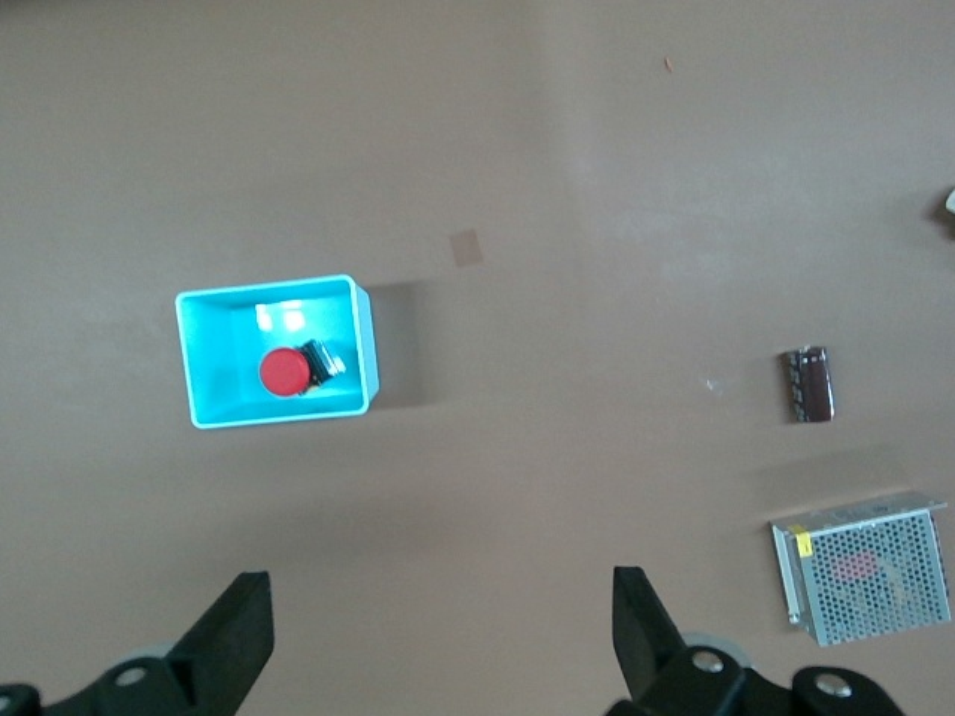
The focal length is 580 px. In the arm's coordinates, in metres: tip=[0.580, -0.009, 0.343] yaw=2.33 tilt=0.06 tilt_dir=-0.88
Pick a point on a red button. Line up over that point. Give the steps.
Red button: pixel (284, 372)
Where the gripper would land: (495, 400)
Offset right in the picture ≈ -0.158 m
Offset up in the picture ≈ 0.035 m
Picture right, in the arm's axes = (cos(yaw), sin(yaw)) = (cos(2.33), sin(2.33)) = (-0.688, 0.725)
Picture up, in the arm's axes = (-sin(yaw), cos(yaw)) = (-0.725, -0.688)
Move = offset right * picture right + offset up * picture up = -0.158 * (-0.688, 0.725) + 0.035 * (-0.725, -0.688) = (0.083, -0.139) m
Target = tip + move = (0.580, -0.009) + (0.083, -0.139) = (0.663, -0.148) m
Distance to move = sqrt(0.083^2 + (-0.139)^2) = 0.162 m
Lined up before moving (within 0.02 m)? 0.162 >= 0.02, so no
